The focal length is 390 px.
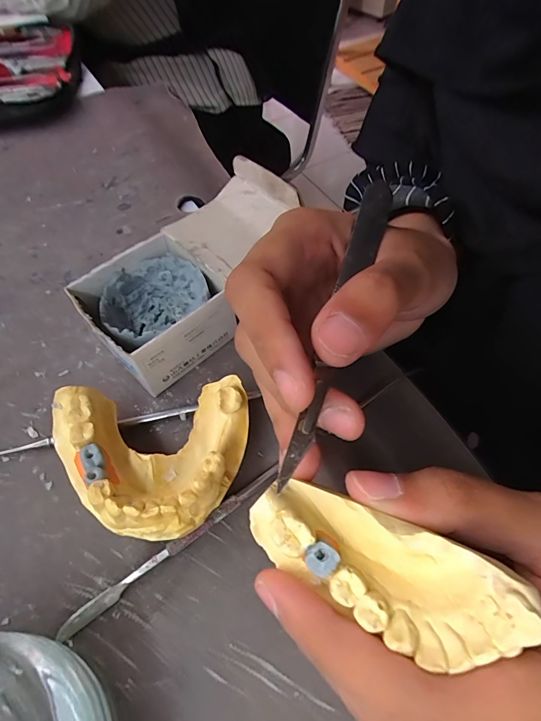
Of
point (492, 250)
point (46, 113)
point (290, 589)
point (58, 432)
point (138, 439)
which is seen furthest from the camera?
point (46, 113)

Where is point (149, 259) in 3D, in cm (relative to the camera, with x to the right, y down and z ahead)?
(-6.0, -5.0, 19.4)

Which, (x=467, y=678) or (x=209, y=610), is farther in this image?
(x=209, y=610)

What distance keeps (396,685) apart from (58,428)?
0.133 m

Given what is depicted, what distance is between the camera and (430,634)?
8.4 centimetres

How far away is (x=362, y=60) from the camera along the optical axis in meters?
1.759

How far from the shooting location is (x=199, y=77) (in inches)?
27.53

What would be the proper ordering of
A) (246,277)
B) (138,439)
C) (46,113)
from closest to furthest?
(246,277) → (138,439) → (46,113)

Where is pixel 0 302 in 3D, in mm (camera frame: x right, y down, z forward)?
(-150, -32, 217)

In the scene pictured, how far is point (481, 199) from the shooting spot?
0.204 meters

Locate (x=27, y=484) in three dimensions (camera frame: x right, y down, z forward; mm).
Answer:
(-102, 52, 164)

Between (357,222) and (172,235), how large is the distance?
0.293 feet

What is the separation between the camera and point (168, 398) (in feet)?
0.603

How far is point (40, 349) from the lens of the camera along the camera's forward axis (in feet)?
0.659

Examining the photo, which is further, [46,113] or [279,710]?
[46,113]

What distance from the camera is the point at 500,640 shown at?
0.248 ft

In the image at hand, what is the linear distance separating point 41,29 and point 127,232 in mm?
330

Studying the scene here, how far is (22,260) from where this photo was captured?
23.4cm

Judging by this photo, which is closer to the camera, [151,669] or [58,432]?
[151,669]

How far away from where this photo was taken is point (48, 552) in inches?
5.86

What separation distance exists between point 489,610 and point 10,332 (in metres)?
0.232

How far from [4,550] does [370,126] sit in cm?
35.9

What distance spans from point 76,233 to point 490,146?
24.0 cm
